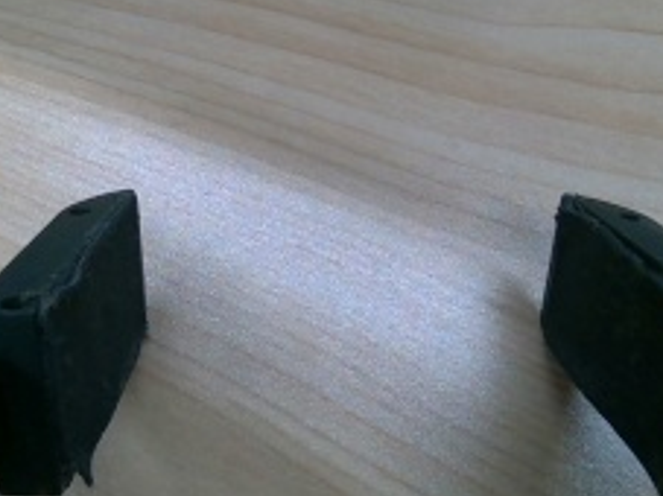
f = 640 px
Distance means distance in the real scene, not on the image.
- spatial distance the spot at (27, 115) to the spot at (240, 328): 2.4 inches
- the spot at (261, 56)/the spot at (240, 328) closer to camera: the spot at (240, 328)
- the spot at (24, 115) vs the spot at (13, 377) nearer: the spot at (13, 377)
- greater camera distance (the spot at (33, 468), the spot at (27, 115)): the spot at (27, 115)
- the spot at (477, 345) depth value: 4.2 inches
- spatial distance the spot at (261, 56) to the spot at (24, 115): 1.9 inches
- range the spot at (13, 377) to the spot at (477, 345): 2.8 inches
